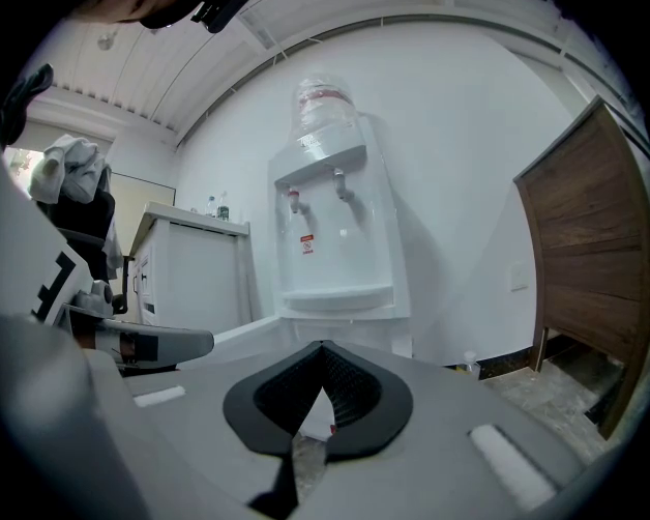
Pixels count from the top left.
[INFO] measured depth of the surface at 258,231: 75 cm
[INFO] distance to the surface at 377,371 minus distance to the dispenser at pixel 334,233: -26 cm
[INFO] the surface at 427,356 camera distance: 45 cm
